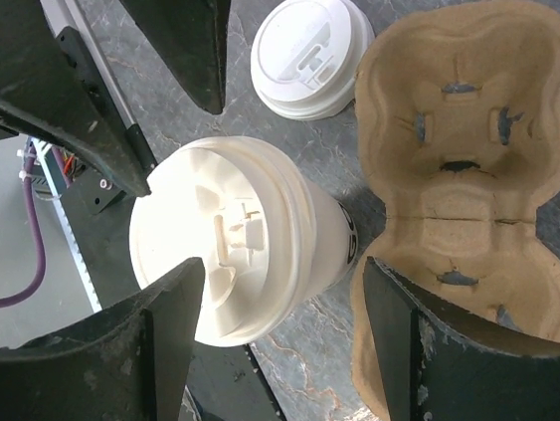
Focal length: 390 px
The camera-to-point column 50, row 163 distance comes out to 16.2 in.
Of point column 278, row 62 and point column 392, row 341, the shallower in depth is point column 392, row 341.
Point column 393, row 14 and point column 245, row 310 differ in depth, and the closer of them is point column 245, row 310.
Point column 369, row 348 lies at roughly 7.9 in from the camera.
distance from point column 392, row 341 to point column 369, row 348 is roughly 3.8 in
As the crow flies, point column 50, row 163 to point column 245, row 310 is 14.1 in.
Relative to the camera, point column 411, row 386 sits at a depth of 3.7 in.
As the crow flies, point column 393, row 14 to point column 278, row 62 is 3.3 in.
